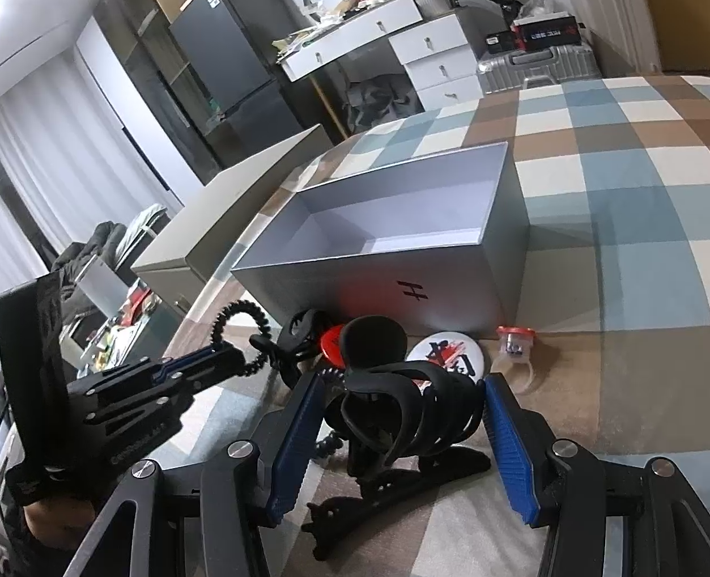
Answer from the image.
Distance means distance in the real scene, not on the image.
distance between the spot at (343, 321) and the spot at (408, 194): 4.0 inches
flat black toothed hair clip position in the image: (388, 503)
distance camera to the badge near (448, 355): 6.7 inches
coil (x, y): (238, 332)
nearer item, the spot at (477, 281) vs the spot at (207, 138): the spot at (477, 281)
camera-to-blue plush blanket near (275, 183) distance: can't see any blue plush blanket
